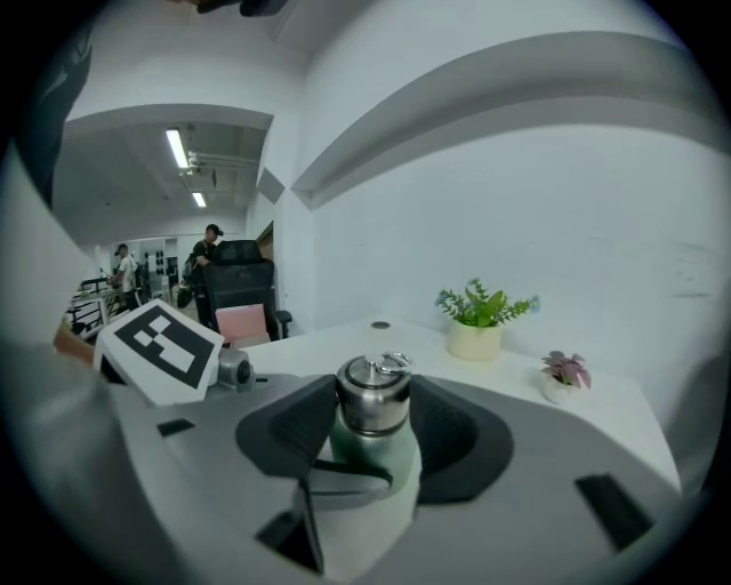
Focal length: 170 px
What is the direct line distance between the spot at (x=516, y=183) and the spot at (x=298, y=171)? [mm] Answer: Approx. 1091mm
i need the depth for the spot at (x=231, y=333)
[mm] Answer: Approx. 995mm
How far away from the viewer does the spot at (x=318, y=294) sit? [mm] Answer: Approx. 1162mm
